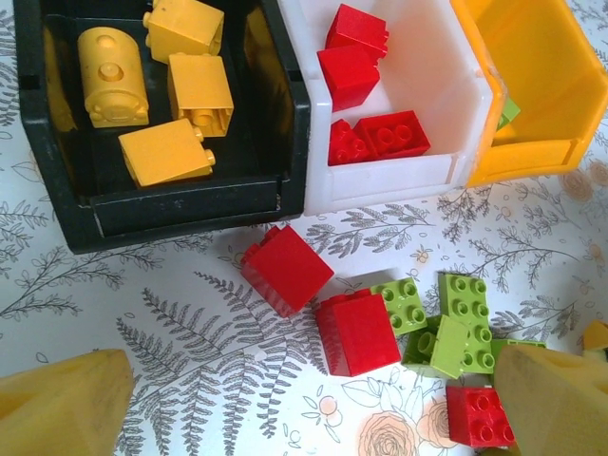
### Okay, the black bin versus the white container: which one's closer to the camera? Reply in plain English.
Pretty sure it's the black bin.

### Looking at this photo, what's the depth of the red lego @ (283, 270)? Reply in plain English.
About 19.9 cm from the camera.

### Looking at the picture, what's the actual width of the red lego @ (283, 270)? Reply in plain English.
Around 4.0 cm across.

